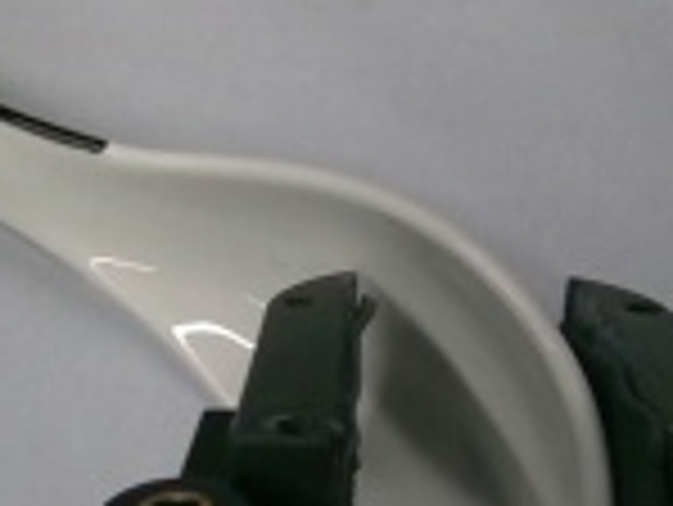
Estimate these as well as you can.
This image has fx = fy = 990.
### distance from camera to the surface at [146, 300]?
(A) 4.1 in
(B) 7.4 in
(A)

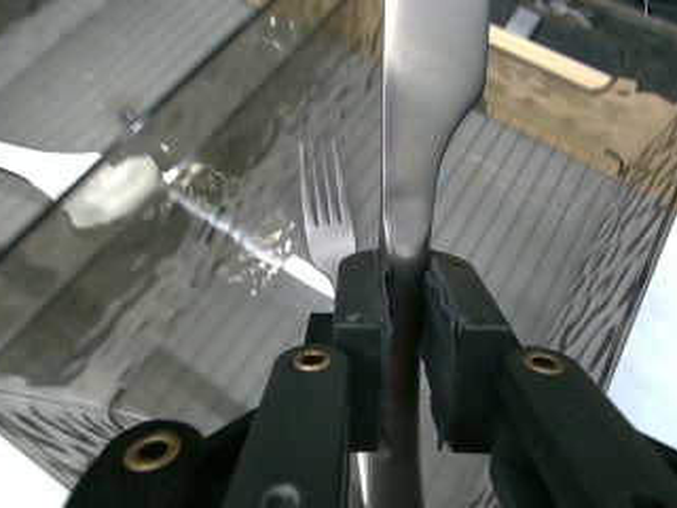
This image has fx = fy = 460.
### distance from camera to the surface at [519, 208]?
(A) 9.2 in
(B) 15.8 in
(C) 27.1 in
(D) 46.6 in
(A)

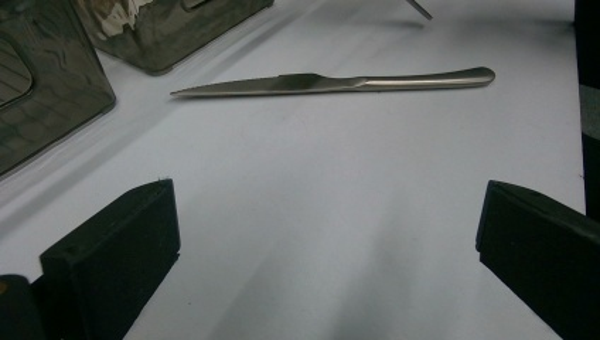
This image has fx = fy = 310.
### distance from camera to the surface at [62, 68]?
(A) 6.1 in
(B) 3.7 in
(A)

